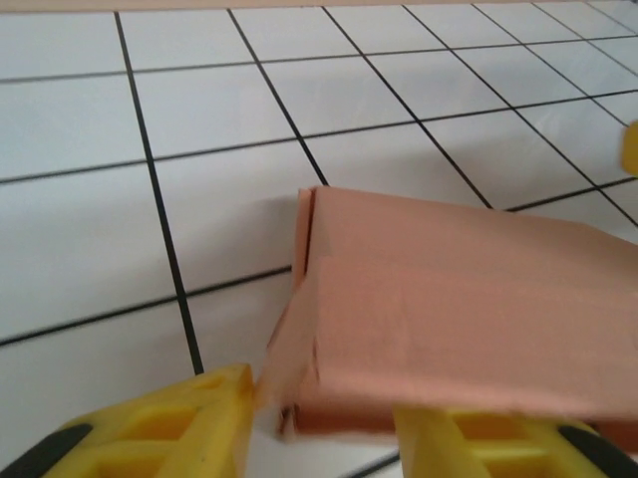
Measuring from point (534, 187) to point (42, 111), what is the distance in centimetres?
34.0

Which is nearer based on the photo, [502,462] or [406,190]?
[502,462]

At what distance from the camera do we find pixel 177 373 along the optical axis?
0.169 metres

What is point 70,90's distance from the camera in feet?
0.896

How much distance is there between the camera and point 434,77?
35.5cm

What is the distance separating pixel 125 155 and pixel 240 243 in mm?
98

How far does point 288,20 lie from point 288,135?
177 millimetres

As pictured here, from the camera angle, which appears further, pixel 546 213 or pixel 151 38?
pixel 151 38

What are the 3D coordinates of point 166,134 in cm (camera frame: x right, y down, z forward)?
(-9.9, -7.0, 25.9)

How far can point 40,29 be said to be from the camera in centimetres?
31.2

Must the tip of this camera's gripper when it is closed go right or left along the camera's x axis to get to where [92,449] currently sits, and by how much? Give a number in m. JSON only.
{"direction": "left", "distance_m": 0.035}

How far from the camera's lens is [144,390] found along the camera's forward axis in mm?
163

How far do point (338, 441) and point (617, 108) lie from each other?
0.405 metres

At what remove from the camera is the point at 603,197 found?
0.936 feet

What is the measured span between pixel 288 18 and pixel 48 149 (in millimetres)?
259

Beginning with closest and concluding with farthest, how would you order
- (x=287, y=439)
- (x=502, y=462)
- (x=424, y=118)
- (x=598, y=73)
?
(x=502, y=462), (x=287, y=439), (x=424, y=118), (x=598, y=73)

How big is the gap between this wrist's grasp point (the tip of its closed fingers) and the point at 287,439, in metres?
0.082

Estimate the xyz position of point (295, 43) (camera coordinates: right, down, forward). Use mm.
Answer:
(-20, -180, 357)

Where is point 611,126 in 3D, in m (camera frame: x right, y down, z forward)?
(0.263, -0.102, 0.348)

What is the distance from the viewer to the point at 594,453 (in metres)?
0.057

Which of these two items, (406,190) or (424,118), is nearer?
(406,190)

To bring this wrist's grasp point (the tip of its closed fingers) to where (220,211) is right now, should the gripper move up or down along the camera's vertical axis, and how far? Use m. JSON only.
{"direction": "up", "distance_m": 0.051}

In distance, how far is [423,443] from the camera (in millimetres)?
69

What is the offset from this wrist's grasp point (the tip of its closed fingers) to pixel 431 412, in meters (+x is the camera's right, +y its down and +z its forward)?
(0.019, -0.004, -0.025)

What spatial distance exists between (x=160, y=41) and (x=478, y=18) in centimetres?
35.5

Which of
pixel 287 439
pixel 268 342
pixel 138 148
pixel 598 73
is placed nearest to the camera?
pixel 287 439

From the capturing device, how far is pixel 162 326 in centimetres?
18.1
